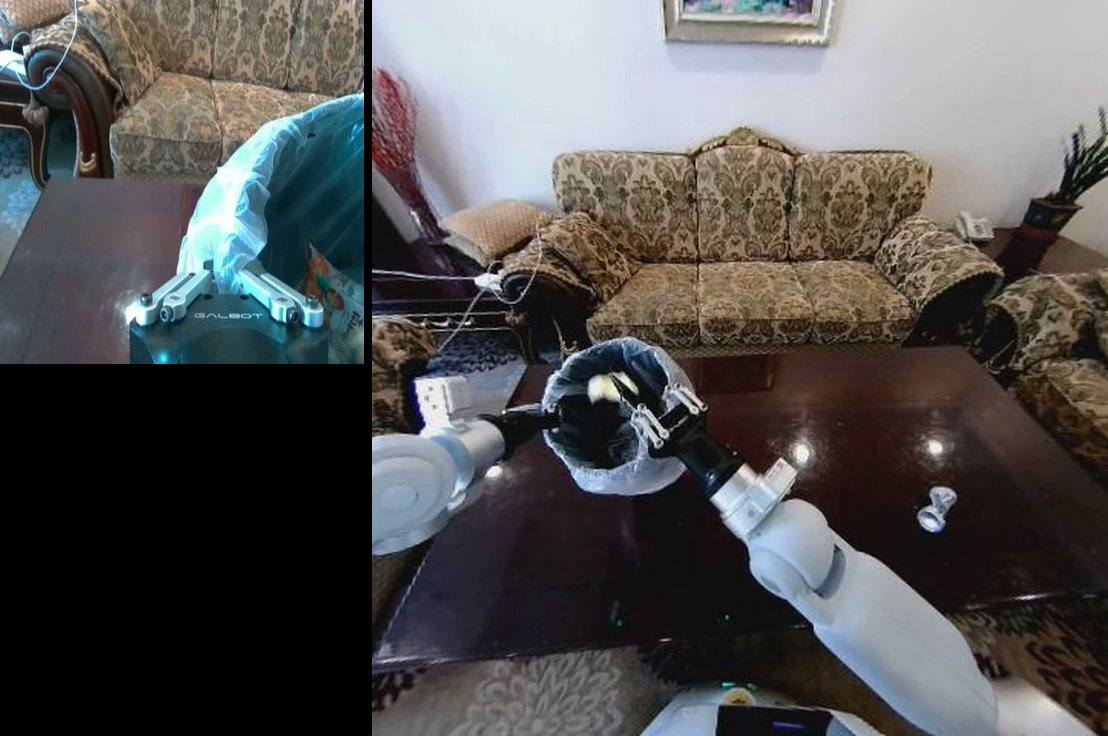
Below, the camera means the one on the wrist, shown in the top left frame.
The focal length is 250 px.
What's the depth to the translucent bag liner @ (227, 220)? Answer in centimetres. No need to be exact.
18 cm

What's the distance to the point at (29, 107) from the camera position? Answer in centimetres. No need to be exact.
115 cm

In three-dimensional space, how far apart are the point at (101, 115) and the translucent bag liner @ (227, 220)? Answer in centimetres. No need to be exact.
108 cm

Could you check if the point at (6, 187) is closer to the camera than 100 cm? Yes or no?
no

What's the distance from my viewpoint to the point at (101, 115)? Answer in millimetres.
1155 mm

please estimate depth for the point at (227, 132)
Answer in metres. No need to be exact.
1.18 m

